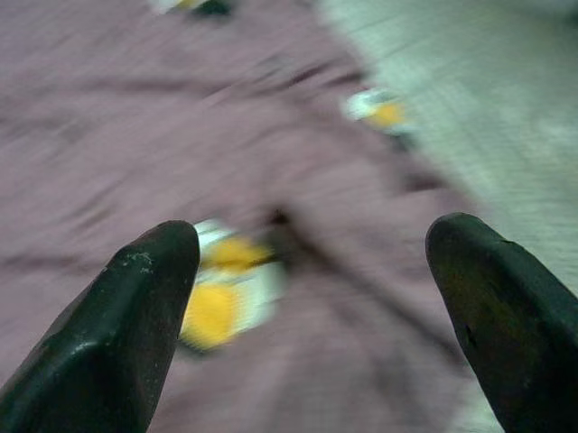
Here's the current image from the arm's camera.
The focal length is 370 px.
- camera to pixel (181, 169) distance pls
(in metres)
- approx. 0.281m
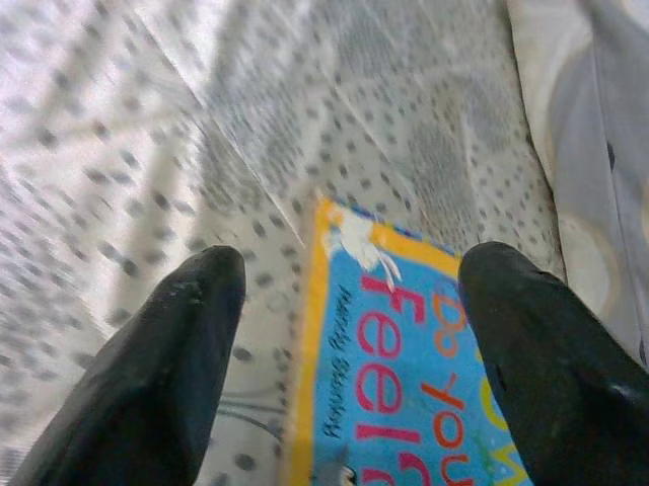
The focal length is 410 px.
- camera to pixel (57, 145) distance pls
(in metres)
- approx. 0.182m
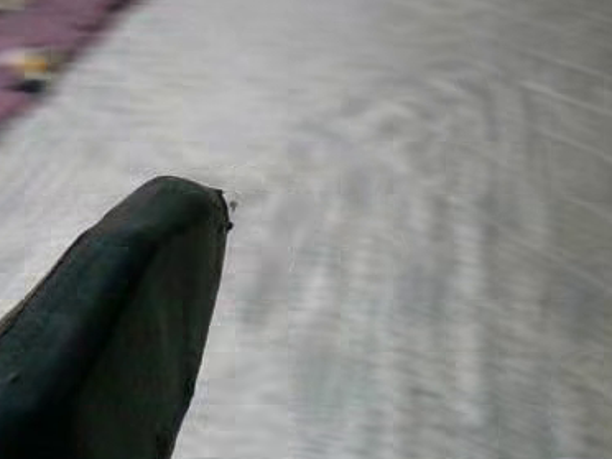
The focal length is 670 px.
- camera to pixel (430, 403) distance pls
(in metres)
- approx. 0.558m
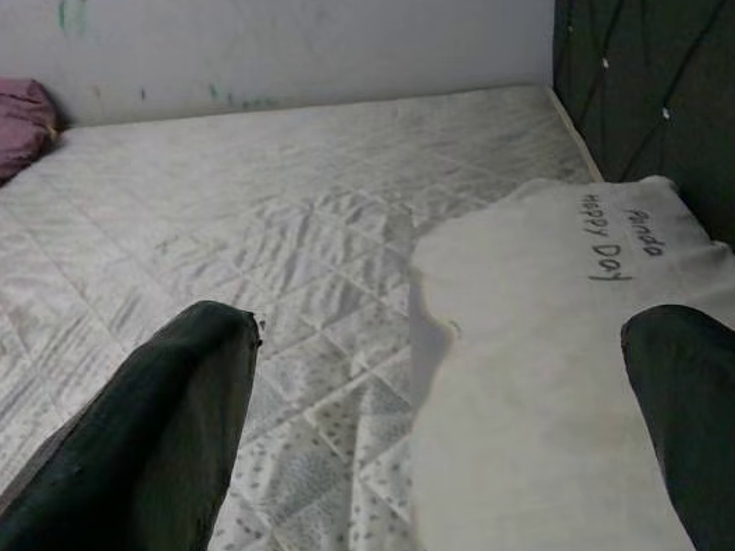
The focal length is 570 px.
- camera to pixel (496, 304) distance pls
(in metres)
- approx. 0.480m
